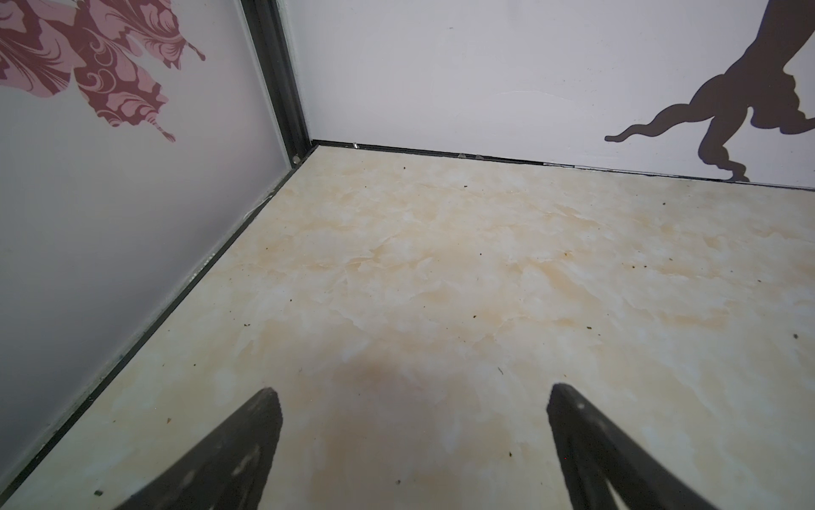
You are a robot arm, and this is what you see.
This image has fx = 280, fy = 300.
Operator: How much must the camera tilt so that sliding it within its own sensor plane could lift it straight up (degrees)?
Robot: 45 degrees.
